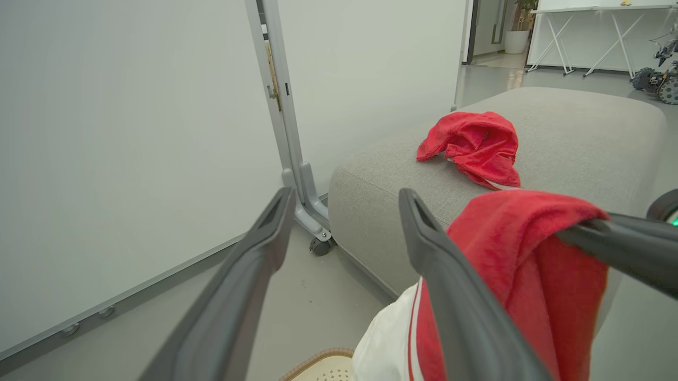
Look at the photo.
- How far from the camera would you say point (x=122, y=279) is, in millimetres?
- 654 millimetres.
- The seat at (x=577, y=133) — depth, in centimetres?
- 60.4 centimetres.
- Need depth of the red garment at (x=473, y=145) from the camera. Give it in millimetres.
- 450 millimetres.
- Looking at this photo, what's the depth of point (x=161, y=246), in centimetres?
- 69.1 centimetres.
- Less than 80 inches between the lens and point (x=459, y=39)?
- Yes.
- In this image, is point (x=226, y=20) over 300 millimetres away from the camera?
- Yes.
